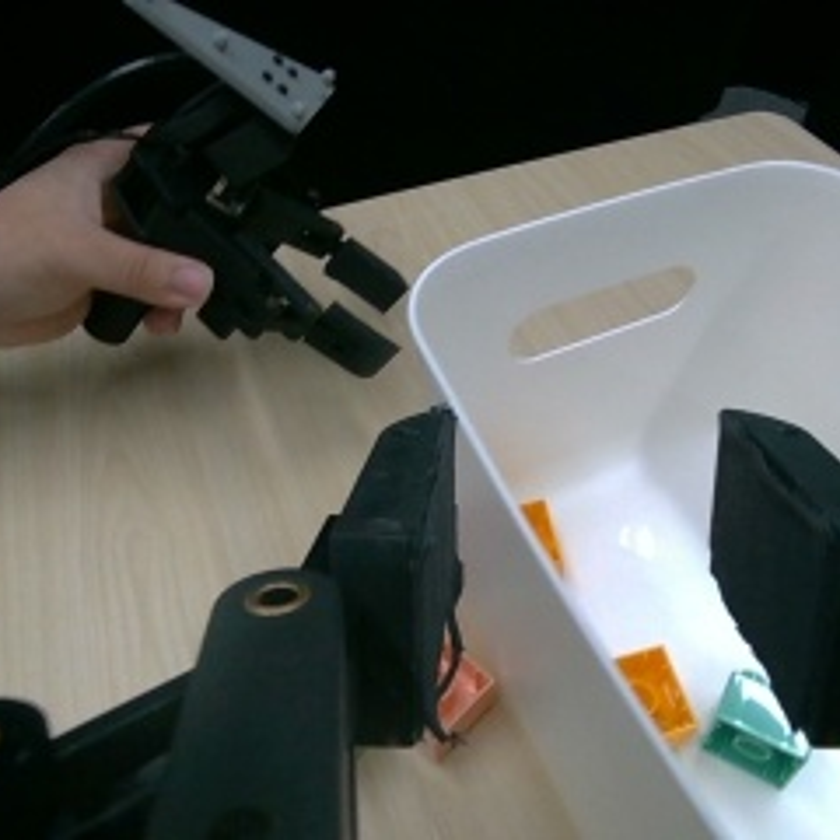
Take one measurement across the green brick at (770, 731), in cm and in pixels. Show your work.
Real size ≈ 3.4 cm
Opposite edges: (719, 704), (808, 752)
Size in the image = √((808 - 719)² + (752 - 704)²) = 101 px
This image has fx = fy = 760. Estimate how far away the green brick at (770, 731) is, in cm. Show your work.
Distance = focal length · real size / size in the image = 760 · 3.4 / 101 = 25.6 cm
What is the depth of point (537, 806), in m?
0.270
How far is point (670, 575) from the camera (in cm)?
32.8
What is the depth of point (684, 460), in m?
0.362
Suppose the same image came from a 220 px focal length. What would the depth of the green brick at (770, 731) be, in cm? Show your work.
Distance = focal length · real size / size in the image = 220 · 3.4 / 101 = 7.4 cm
